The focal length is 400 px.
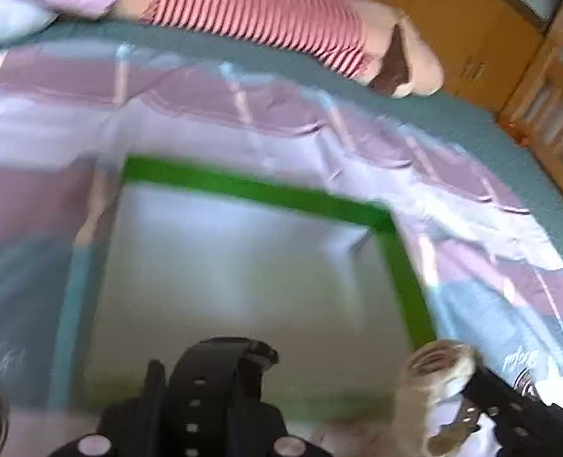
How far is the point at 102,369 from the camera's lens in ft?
0.820

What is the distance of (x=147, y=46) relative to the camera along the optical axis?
2.190ft

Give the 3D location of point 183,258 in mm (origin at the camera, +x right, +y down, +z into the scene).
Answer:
(-89, 27, 355)

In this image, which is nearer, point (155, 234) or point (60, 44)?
point (155, 234)

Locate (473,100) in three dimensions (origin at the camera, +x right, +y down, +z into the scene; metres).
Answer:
(0.810, -0.528, 1.445)

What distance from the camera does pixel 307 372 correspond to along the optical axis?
1.069 feet

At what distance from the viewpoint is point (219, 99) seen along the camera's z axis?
0.597 m

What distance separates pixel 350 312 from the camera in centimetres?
39.4

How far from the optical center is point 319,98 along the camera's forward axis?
738mm

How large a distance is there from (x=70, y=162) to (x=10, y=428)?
29.1 centimetres

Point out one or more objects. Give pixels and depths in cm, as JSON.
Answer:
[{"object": "black watch", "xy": [216, 414], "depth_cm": 9.4}, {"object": "green-rimmed box", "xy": [254, 190], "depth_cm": 37.0}, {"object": "white watch", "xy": [440, 376], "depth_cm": 18.7}]

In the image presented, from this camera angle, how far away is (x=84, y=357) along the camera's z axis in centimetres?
25.5

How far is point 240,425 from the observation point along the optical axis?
0.085 meters

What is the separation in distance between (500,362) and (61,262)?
520mm

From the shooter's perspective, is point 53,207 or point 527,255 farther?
point 527,255

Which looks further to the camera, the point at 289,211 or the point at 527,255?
the point at 527,255

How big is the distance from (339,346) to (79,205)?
27.9 centimetres

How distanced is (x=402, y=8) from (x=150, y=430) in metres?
1.379
